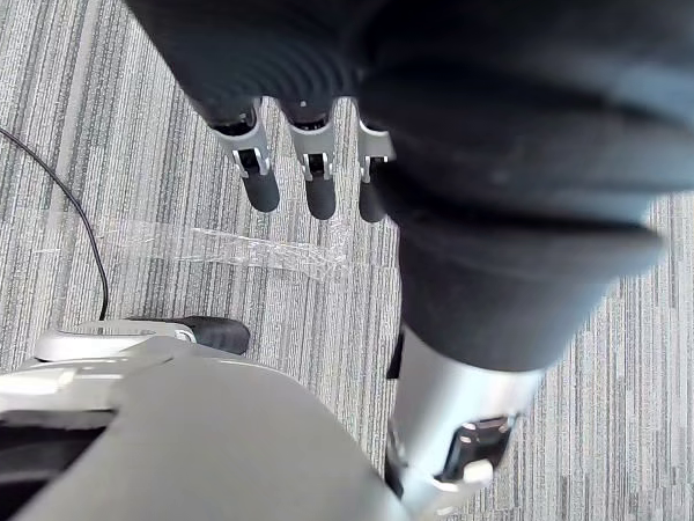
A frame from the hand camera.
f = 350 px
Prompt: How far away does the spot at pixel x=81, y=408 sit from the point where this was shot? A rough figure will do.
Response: about 0.12m

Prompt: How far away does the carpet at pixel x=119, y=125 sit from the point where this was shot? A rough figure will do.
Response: about 0.54m

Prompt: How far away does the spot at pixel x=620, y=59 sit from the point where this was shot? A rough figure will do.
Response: about 0.04m

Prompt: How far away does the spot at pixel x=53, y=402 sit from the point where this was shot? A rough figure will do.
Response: about 0.12m

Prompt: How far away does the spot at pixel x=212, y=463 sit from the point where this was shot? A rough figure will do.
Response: about 0.10m

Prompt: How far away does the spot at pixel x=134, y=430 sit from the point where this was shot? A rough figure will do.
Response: about 0.11m

